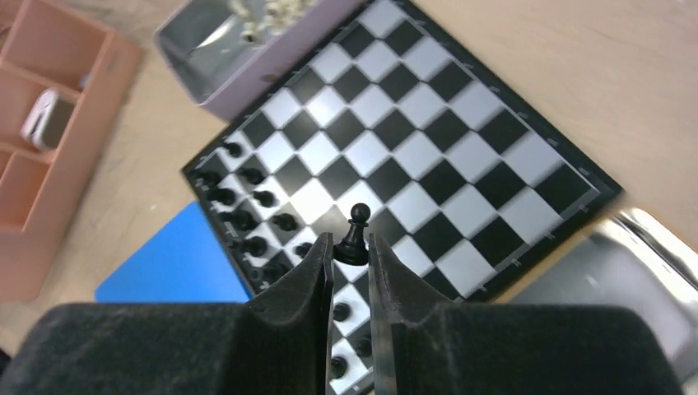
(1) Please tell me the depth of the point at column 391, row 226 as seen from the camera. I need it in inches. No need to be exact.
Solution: 12 in
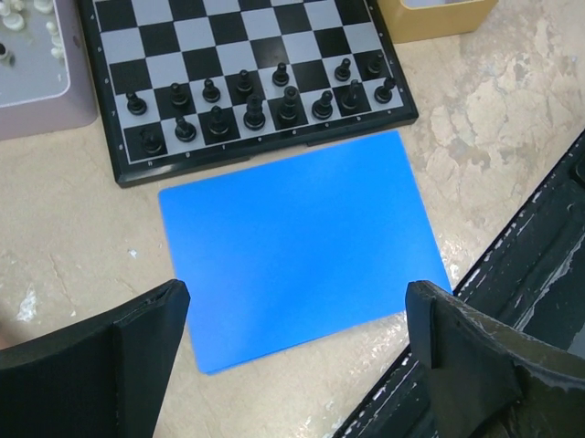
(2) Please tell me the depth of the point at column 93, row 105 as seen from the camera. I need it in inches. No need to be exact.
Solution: 14 in
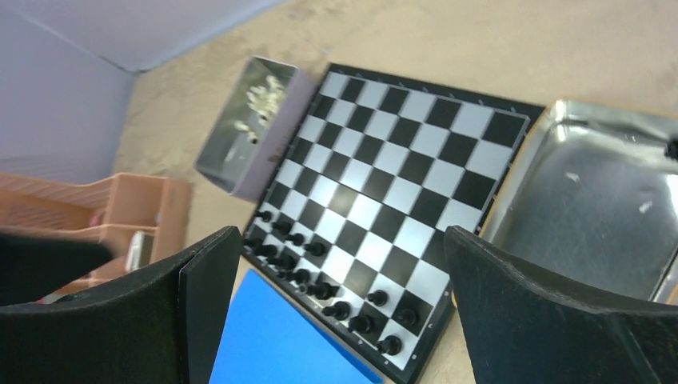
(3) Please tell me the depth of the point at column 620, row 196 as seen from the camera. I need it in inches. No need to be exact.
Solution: 11 in
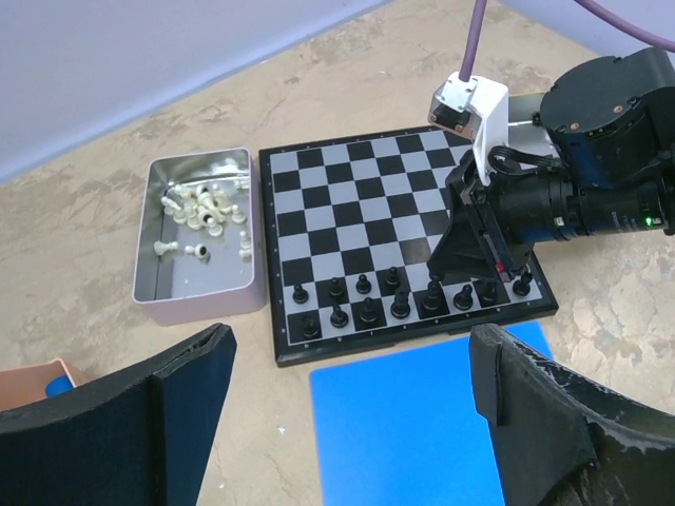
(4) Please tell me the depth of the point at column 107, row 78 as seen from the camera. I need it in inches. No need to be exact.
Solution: 25 in
